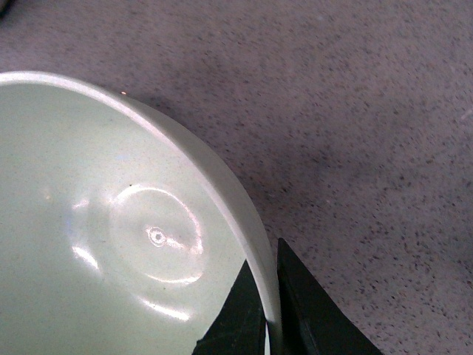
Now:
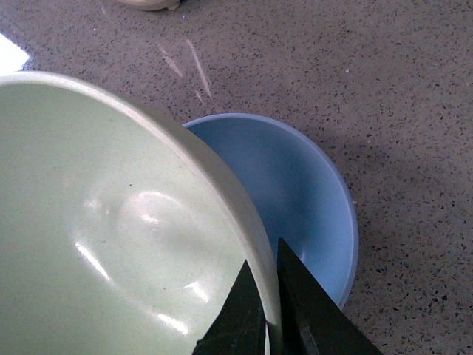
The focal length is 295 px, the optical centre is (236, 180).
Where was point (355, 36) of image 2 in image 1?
[142, 15]
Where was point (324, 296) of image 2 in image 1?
on the gripper
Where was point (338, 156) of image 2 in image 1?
hidden
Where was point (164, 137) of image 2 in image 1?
on the gripper
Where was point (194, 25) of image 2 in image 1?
[18, 36]
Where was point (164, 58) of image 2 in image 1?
out of view
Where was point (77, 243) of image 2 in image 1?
moved
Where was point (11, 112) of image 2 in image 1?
moved
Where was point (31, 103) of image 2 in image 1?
moved
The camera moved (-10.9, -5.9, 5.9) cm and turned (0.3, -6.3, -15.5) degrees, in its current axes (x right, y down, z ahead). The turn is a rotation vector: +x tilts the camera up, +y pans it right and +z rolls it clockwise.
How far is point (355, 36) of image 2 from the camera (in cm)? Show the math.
Same point in image 1: (142, 15)
Lens distortion: small
Without the rotation = (142, 15) rotated by (-0.3, 6.3, 15.5) degrees = (222, 6)
Parallax in x = 222 − 355 = -133 px
Pixels from centre = 222 − 236 = -14 px
Depth = (focal length × move right − pixels from centre × move ahead) ÷ parallax = (295 × (-10.9) − (-14) × 5.9) ÷ (-133) = (-3215.5 − (-82.6)) ÷ (-133) = -3132.9 ÷ (-133) = 23.6 cm
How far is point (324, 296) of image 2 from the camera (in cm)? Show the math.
Same point in image 1: it moves with the camera, so can't triangulate
Estimated depth ≈ 7.3 cm
